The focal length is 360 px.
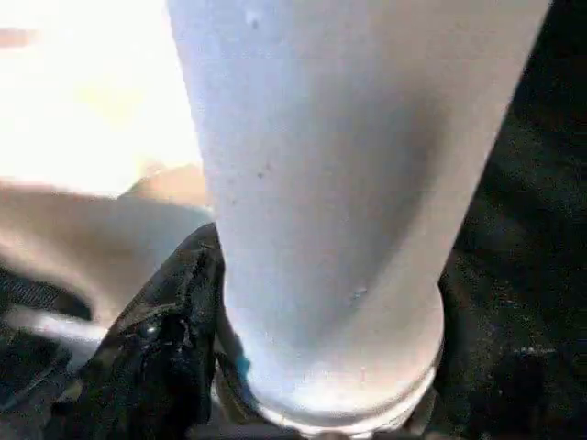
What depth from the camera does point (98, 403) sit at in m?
0.057

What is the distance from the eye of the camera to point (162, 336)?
6.8 centimetres

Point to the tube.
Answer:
[338, 184]

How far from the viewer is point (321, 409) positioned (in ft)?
0.255

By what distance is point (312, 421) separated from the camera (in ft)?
0.258
